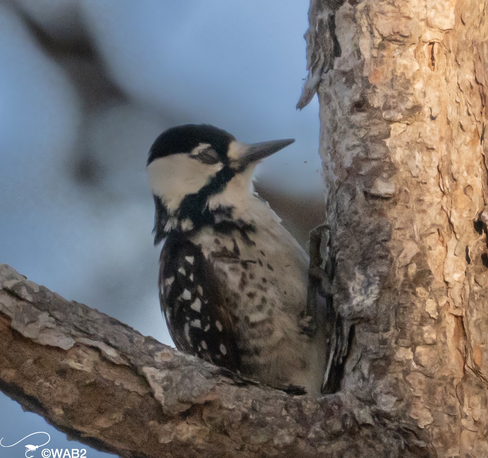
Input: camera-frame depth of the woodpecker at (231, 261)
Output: Maybe 12.5 in.
